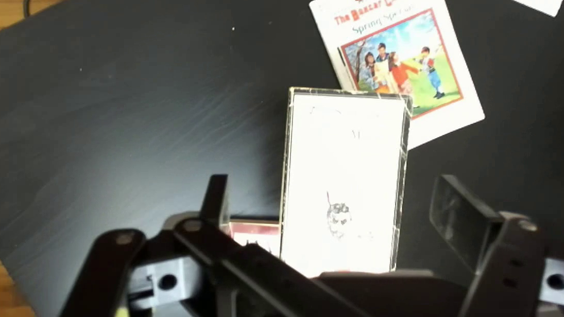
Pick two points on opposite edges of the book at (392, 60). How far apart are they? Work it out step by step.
Real size: about 13.7 cm
Opposite edges: (338, 81), (456, 36)
Apparent size = sqrt((456 - 338)^2 + (81 - 36)^2) = 126 px
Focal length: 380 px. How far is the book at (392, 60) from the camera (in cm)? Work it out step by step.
Depth = focal length * real size / apparent size = 380 * 13.7 / 126 = 41.3 cm
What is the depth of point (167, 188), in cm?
42.5
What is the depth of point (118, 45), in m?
0.40
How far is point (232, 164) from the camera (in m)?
0.43
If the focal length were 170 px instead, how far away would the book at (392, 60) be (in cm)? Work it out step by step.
Depth = focal length * real size / apparent size = 170 * 13.7 / 126 = 18.5 cm
